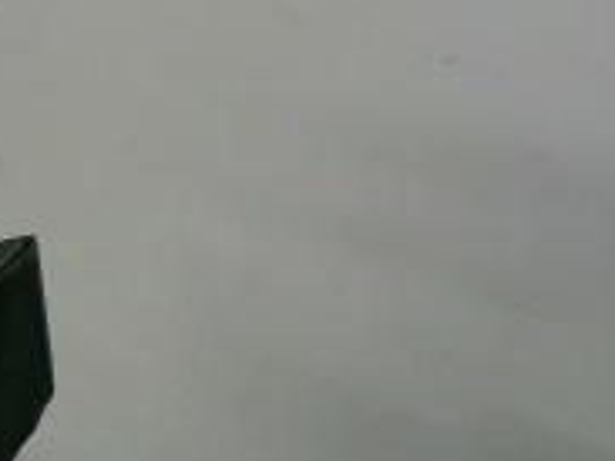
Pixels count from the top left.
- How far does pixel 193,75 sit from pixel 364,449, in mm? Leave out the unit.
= 111
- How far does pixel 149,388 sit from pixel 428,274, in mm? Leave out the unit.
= 60
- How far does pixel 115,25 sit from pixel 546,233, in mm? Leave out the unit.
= 137
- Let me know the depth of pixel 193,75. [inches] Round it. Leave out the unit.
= 8
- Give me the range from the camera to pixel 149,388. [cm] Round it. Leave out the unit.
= 14
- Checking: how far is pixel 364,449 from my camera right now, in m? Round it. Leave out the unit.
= 0.13
